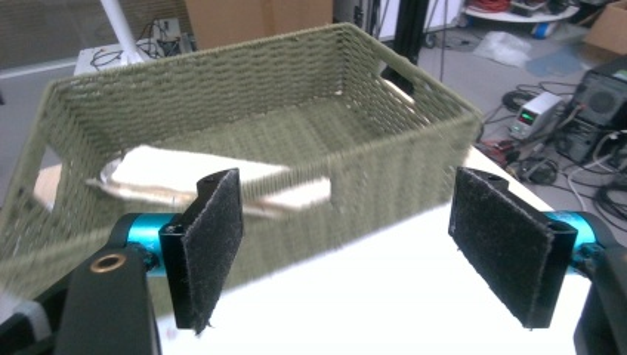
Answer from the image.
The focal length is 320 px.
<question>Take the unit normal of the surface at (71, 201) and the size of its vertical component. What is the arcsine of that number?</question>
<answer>about 2 degrees</answer>
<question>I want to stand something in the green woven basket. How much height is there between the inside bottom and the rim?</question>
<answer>about 11.2 centimeters</answer>
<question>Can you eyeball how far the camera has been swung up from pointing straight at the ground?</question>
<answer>about 46 degrees</answer>
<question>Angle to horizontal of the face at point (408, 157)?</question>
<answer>about 90 degrees</answer>
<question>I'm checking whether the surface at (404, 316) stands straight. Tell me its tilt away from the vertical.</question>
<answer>about 90 degrees</answer>
